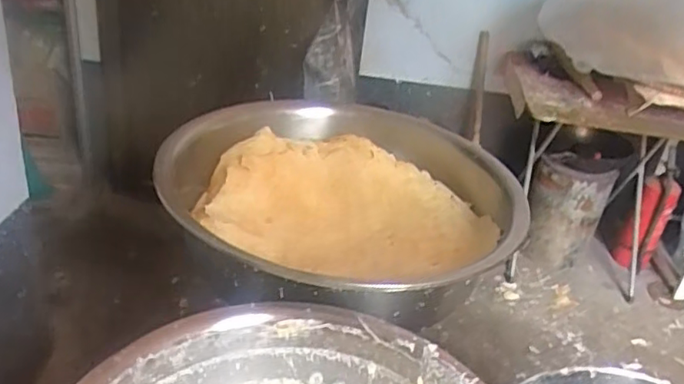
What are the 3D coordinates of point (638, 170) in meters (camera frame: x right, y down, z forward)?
(1.070, -0.079, 2.202)

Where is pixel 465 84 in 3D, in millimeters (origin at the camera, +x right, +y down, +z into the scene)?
(479, -419, 2369)

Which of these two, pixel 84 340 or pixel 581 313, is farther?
pixel 581 313

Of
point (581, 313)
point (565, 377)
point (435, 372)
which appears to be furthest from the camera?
point (581, 313)

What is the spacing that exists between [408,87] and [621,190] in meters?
0.865

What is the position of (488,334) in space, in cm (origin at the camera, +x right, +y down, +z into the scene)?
(44.4, 43.2, 184.9)

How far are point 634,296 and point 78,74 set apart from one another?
2152 mm

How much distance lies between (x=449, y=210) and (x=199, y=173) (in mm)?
510

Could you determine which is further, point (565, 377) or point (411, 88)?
point (411, 88)

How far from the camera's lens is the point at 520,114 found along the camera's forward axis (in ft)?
7.375

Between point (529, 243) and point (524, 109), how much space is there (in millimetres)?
487

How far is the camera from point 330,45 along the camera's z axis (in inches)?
69.62

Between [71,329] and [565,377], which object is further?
[71,329]

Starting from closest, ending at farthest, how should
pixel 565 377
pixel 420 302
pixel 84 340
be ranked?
pixel 420 302 → pixel 565 377 → pixel 84 340

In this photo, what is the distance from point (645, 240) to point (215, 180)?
1657 millimetres

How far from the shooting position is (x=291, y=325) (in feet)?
2.775

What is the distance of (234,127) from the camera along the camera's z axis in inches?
49.99

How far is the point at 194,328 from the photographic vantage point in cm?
80.6

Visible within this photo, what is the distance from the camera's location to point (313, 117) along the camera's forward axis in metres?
1.377

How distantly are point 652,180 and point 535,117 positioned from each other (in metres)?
0.466

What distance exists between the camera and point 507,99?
2.238 m

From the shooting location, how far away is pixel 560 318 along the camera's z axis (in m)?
1.978

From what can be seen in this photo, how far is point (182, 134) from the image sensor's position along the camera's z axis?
43.37 inches
